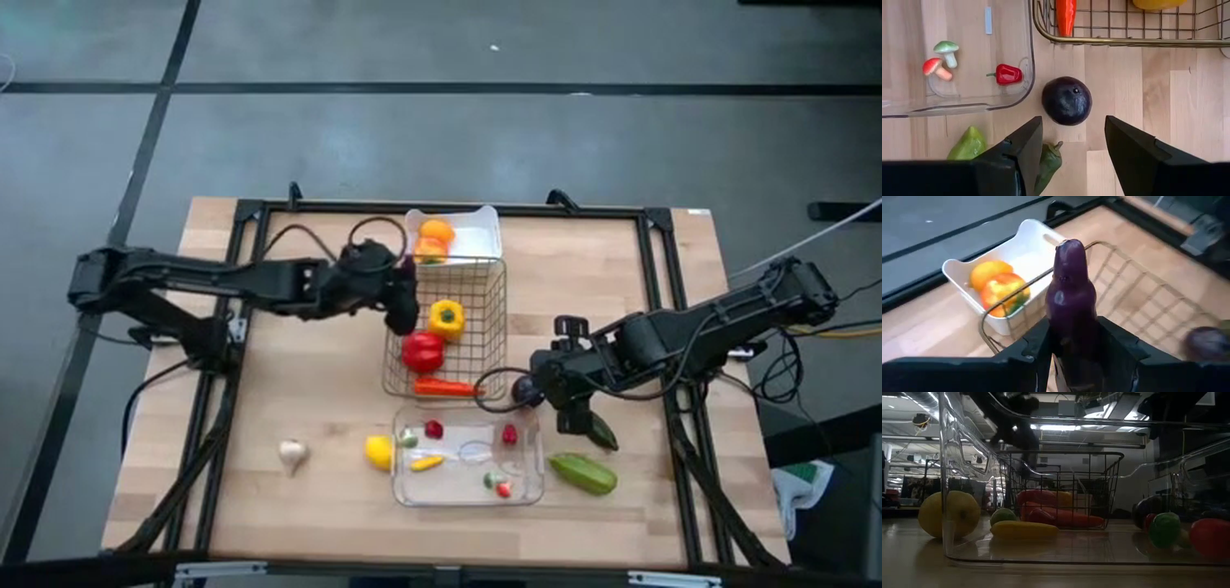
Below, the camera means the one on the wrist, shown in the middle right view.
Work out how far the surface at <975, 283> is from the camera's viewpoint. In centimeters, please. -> 29.9 centimeters from the camera.
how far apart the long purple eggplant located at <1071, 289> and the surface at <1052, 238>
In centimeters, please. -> About 31.1 centimeters.
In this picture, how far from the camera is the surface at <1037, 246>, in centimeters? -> 38.4 centimeters, roughly.
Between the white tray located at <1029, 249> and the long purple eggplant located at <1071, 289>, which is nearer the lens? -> The long purple eggplant is closer.
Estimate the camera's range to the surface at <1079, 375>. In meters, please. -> Around 0.091 meters.
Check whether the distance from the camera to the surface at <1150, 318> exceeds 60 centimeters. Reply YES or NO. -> NO
